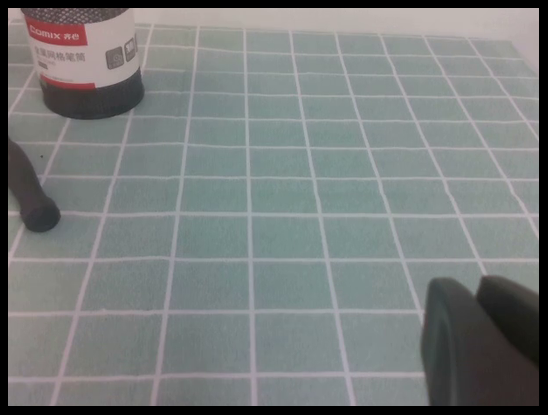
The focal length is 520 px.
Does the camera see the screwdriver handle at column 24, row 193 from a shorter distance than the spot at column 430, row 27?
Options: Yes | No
Yes
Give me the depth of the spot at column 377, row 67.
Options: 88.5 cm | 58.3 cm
58.3 cm
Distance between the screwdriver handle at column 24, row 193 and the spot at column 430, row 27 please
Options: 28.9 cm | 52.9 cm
52.9 cm
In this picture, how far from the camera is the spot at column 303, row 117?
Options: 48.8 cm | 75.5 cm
48.8 cm
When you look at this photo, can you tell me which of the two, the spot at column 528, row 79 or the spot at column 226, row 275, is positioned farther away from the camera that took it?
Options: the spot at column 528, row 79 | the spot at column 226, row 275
the spot at column 528, row 79
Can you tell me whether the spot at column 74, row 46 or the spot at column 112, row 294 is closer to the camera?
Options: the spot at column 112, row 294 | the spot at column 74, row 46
the spot at column 112, row 294
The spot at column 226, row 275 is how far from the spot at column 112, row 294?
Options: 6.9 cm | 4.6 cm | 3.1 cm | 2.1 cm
6.9 cm
